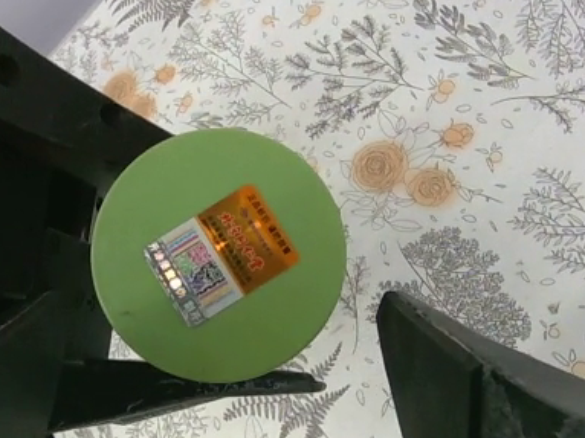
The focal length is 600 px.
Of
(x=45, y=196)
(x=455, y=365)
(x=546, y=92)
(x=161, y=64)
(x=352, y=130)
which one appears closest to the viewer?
(x=455, y=365)

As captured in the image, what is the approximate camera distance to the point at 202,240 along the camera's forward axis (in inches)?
4.41

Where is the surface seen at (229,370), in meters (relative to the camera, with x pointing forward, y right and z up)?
(0.108, -0.012, -0.027)

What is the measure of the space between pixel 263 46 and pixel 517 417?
465 millimetres

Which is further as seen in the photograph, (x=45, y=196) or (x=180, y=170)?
(x=45, y=196)

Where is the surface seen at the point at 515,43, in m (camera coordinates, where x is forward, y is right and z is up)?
(0.421, 0.148, 0.118)

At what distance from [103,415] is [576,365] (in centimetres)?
28.4

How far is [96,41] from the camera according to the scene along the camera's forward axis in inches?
23.89

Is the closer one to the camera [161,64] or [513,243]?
[513,243]

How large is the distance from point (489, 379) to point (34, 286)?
12.7cm

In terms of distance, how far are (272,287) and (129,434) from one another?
1.259 feet

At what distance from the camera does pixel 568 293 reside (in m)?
0.358

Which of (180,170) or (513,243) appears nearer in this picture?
(180,170)

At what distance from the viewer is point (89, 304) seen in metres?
0.194

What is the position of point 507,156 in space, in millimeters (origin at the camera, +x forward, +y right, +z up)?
(398, 135, 40)

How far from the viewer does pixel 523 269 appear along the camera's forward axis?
372 mm

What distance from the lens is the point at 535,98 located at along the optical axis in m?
0.404

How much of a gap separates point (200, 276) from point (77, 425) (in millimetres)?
66

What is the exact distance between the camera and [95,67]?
595 mm

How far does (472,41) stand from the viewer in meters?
0.435

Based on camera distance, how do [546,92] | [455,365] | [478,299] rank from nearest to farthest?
[455,365] → [478,299] → [546,92]

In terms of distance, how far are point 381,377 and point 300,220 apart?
0.293m

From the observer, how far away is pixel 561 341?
35.1cm
